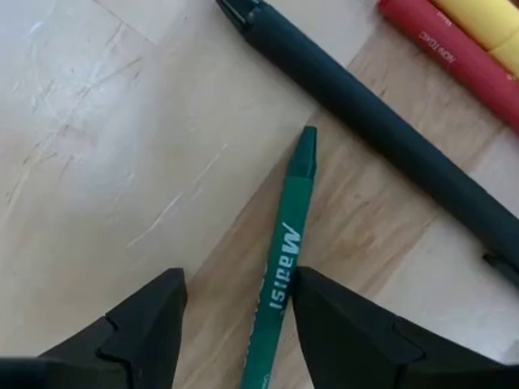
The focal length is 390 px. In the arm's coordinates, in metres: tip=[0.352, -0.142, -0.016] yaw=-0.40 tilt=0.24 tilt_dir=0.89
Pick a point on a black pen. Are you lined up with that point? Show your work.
Black pen: at (394, 144)
Where the gripper would land: (240, 287)
Offset right in the picture: about 0.032 m
Offset up in the picture: about 0.039 m
Picture right, in the arm's axes = (cos(yaw), sin(yaw)) = (cos(-0.40), sin(-0.40)) = (0.921, -0.389)
Picture up, in the arm's axes = (-sin(yaw), cos(yaw)) = (0.389, 0.921)
Move = offset right * picture right + offset up * picture up = 0.032 * (0.921, -0.389) + 0.039 * (0.389, 0.921) = (0.045, 0.023) m
New position = tip + move = (0.352, -0.142) + (0.045, 0.023) = (0.397, -0.119) m
Length of the move = sqrt(0.045^2 + 0.023^2) = 0.051 m
Lined up (within 0.02 m)? 0.051 >= 0.02, so no
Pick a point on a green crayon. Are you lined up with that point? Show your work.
Green crayon: at (280, 281)
Where the gripper would land: (240, 287)
Offset right in the picture: about 0.007 m
Offset up in the picture: about 0.006 m
Picture right, in the arm's axes = (cos(yaw), sin(yaw)) = (cos(-0.40), sin(-0.40)) = (0.921, -0.389)
Picture up, in the arm's axes = (-sin(yaw), cos(yaw)) = (0.389, 0.921)
Move = offset right * picture right + offset up * picture up = 0.007 * (0.921, -0.389) + 0.006 * (0.389, 0.921) = (0.009, 0.003) m
New position = tip + move = (0.352, -0.142) + (0.009, 0.003) = (0.361, -0.139) m
Length of the move = sqrt(0.009^2 + 0.003^2) = 0.009 m
Lined up (within 0.02 m)? 0.009 < 0.02, so yes
